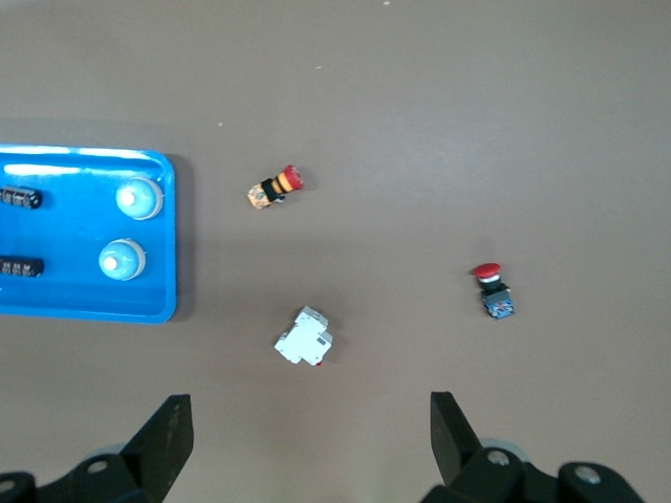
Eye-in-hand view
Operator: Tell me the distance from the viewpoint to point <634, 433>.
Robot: 63.6 centimeters.
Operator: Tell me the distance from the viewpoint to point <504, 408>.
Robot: 64.4 centimeters.
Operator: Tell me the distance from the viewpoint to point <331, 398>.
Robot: 66.0 centimeters.
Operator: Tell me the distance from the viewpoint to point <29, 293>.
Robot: 65.8 centimeters.
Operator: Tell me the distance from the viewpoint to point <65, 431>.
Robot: 70.0 centimeters.
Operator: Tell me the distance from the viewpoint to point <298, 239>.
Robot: 62.3 centimeters.
